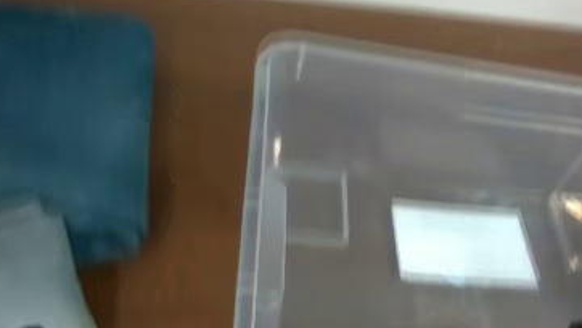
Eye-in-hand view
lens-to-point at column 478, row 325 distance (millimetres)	413
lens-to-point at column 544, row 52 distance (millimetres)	645
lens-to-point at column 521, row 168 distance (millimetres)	462
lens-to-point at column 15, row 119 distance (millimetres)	393
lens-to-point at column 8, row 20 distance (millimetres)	450
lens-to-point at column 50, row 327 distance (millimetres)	334
